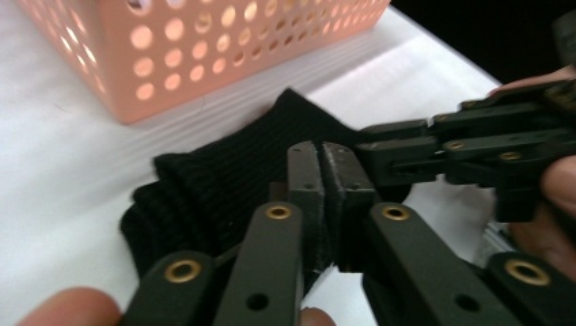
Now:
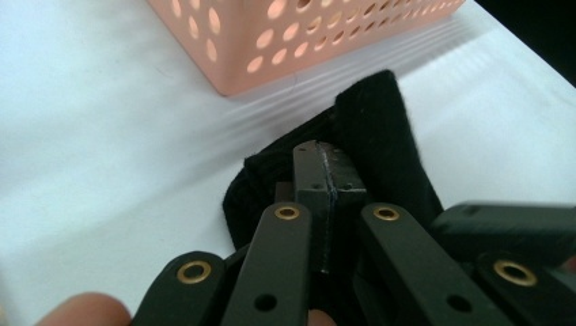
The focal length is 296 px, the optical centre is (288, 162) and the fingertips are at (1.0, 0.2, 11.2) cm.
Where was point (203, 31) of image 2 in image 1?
[89, 67]
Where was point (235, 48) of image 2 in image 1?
[114, 78]
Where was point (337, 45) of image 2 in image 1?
[241, 66]
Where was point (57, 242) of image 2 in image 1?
out of view
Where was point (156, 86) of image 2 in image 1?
[53, 121]
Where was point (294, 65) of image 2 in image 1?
[197, 89]
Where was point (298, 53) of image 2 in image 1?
[195, 77]
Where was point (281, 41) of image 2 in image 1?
[166, 68]
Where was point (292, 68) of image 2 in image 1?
[198, 91]
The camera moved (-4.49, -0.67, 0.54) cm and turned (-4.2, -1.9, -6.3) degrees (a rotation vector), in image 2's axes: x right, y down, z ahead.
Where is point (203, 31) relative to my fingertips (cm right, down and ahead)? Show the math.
Same point in image 1: (89, 67)
Lens distortion: small
Corrected for the turn = (89, 67) rotated by (4.2, 1.9, 6.3) degrees = (110, 24)
Parallax in x = 110 − 203 = -93 px
Pixels from centre = 110 − 288 = -178 px
Depth = (focal length × move right − pixels from centre × move ahead) ÷ parallax = (296 × (-4.49) − (-178) × 0.54) ÷ (-93) = (-1329.04 − (-96.12)) ÷ (-93) = -1232.92 ÷ (-93) = 13.3 cm
Right of the camera = (x − centre x) × depth ÷ focal length = (203 − 288) × 13.3 ÷ 296 = -3.8 cm
Down from the camera = (y − centre y) × depth ÷ focal length = (31 − 162) × 13.3 ÷ 296 = -5.9 cm
Offset = (right, down, depth) − fingertips = (-3.8, -5.9, 13.3) − (1.0, 0.2, 11.2) = (-4.8, -6.1, 2.1) cm
Would the fingertips close on that exact spot? no
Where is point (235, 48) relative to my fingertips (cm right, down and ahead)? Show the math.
Same point in image 1: (114, 78)
Lens distortion: small
Corrected for the turn = (114, 78) rotated by (4.2, 1.9, 6.3) degrees = (134, 37)
Parallax in x = 134 − 235 = -101 px
Pixels from centre = 134 − 288 = -154 px
Depth = (focal length × move right − pixels from centre × move ahead) ÷ parallax = (296 × (-4.49) − (-154) × 0.54) ÷ (-101) = (-1329.04 − (-83.16)) ÷ (-101) = -1245.88 ÷ (-101) = 12.3 cm
Right of the camera = (x − centre x) × depth ÷ focal length = (235 − 288) × 12.3 ÷ 296 = -2.2 cm
Down from the camera = (y − centre y) × depth ÷ focal length = (48 − 162) × 12.3 ÷ 296 = -4.7 cm
Offset = (right, down, depth) − fingertips = (-2.2, -4.7, 12.3) − (1.0, 0.2, 11.2) = (-3.2, -4.9, 1.1) cm
Would the fingertips close on that exact spot? no
